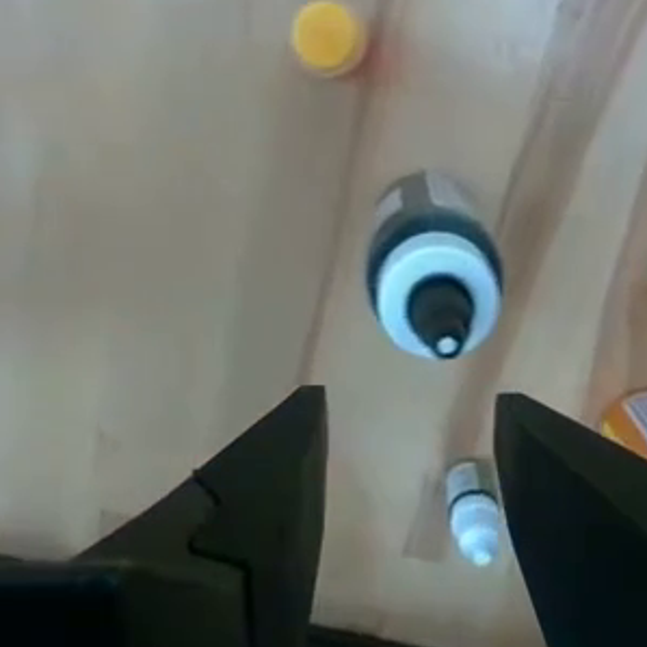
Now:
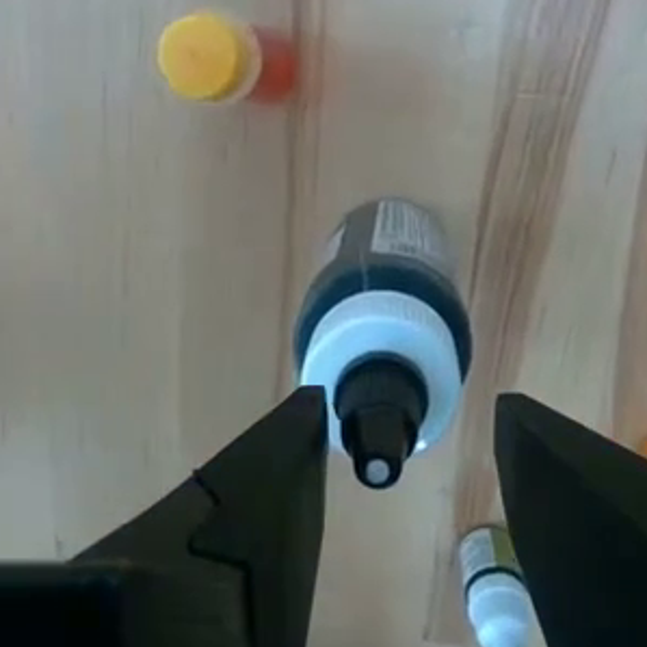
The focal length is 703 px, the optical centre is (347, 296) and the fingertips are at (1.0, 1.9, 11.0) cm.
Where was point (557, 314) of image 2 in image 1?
[554, 289]
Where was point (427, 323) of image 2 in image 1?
[477, 263]
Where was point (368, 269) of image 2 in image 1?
[433, 216]
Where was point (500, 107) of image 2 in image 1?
[535, 109]
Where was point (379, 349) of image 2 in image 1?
[441, 276]
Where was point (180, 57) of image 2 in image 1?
[311, 34]
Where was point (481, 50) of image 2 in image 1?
[527, 61]
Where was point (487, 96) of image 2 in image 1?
[526, 99]
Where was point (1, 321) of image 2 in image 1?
[85, 235]
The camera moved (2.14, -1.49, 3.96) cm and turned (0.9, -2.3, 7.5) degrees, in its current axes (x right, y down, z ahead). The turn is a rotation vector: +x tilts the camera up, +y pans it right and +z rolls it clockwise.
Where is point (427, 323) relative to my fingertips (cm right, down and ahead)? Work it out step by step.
Same point in image 1: (477, 263)
Lens distortion: small
With the camera's turn undone = (477, 263) rotated by (-0.9, 2.3, -7.5) degrees = (501, 255)
Shift in x = 501 - 427 = 74 px
Pixels from centre = 501 - 347 = 154 px
Depth = (focal length * move right - pixels from centre * move ahead) / shift = (703 * 2.14 - 154 * 3.96) / 74 = (1504.42 - 609.84) / 74 = 894.58 / 74 = 12.1 cm
Right of the camera = (x - centre x) * depth / focal length = (427 - 347) * 12.1 / 703 = 1.4 cm
Down from the camera = (y - centre y) * depth / focal length = (323 - 296) * 12.1 / 703 = 0.5 cm
From the fingertips = (right, down, depth) - fingertips = (1.4, 0.5, 12.1) - (1.0, 1.9, 11.0) = (0.4, -1.4, 1.1) cm
Between the fingers? maybe
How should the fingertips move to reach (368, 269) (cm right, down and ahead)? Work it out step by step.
Same point in image 1: (433, 216)
Lens distortion: small
With the camera's turn undone = (433, 216) rotated by (-0.9, 2.3, -7.5) degrees = (451, 214)
Shift in x = 451 - 368 = 83 px
Pixels from centre = 451 - 347 = 104 px
Depth = (focal length * move right - pixels from centre * move ahead) / shift = (703 * 2.14 - 104 * 3.96) / 83 = (1504.42 - 411.84) / 83 = 1092.58 / 83 = 13.2 cm
Right of the camera = (x - centre x) * depth / focal length = (368 - 347) * 13.2 / 703 = 0.4 cm
Down from the camera = (y - centre y) * depth / focal length = (269 - 296) * 13.2 / 703 = -0.5 cm
From the fingertips = (right, down, depth) - fingertips = (0.4, -0.5, 13.2) - (1.0, 1.9, 11.0) = (-0.6, -2.4, 2.2) cm
Between the fingers? no
